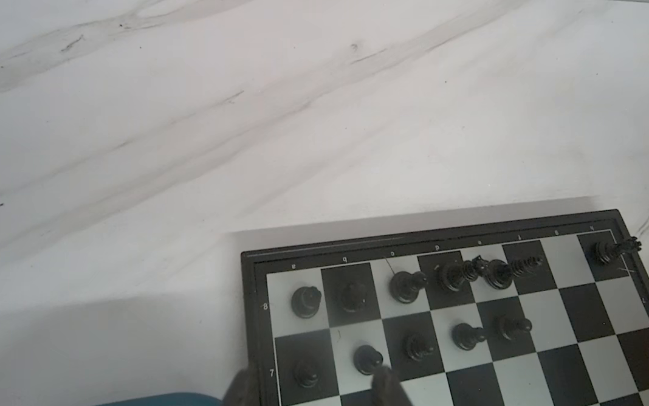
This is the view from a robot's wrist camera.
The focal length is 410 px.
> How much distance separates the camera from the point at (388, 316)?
0.28 m
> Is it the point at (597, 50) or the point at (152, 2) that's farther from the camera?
The point at (597, 50)
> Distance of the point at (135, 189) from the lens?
0.29 m
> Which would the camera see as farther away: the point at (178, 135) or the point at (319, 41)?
The point at (319, 41)
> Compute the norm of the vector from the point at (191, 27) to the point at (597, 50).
0.44 m
